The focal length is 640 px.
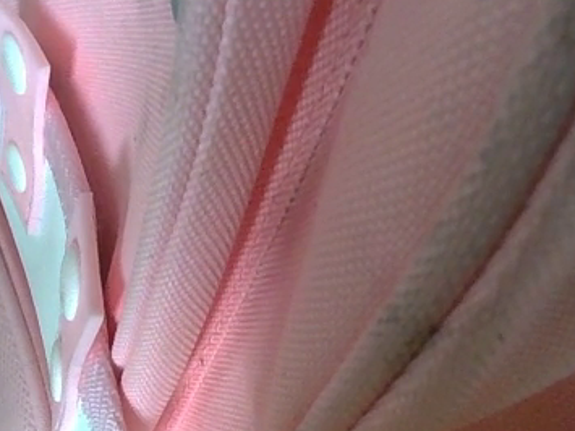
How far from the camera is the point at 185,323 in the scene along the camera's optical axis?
0.102 m

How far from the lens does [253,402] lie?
4.01 inches

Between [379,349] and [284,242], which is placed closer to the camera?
[379,349]

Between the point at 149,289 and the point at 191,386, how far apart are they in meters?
0.021

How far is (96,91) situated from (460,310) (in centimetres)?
9.3

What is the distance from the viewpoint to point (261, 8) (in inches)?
3.08

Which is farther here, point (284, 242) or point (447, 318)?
point (284, 242)

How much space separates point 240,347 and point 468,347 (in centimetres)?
4.7

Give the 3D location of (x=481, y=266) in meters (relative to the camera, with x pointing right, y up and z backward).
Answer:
(0.019, -0.005, -0.064)

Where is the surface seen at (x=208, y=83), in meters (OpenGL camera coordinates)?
(-0.010, 0.017, -0.083)

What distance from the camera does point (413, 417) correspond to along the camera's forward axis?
0.067 metres

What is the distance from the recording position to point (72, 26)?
5.19 inches

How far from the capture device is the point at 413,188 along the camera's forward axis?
68mm

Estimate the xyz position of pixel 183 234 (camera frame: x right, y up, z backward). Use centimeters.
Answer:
(-1.5, -0.3, -9.4)

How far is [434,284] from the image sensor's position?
0.065 meters

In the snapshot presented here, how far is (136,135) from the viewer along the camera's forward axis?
123mm

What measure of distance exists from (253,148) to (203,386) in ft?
0.153

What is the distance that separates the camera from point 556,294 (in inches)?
2.45

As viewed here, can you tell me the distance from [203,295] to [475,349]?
0.047m
